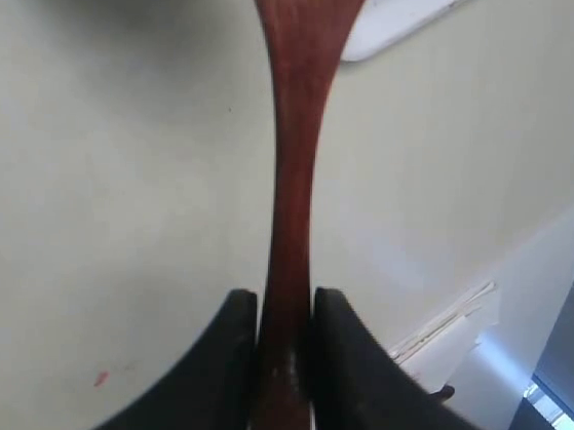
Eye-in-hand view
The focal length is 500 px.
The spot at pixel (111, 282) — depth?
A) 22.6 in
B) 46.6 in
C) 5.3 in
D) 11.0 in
D

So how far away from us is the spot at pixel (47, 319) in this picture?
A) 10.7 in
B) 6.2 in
A

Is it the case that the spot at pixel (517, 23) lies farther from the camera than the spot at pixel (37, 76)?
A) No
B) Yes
B

